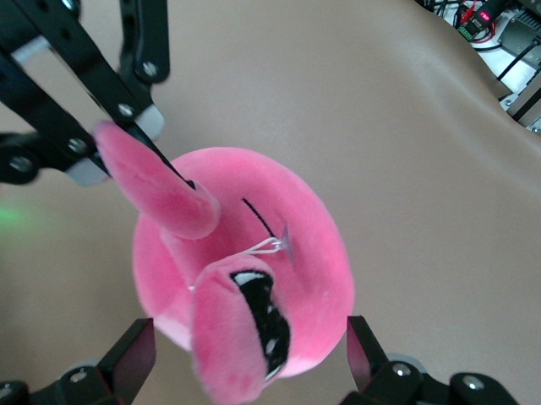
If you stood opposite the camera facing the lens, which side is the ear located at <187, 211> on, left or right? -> right
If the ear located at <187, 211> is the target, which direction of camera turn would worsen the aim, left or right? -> right
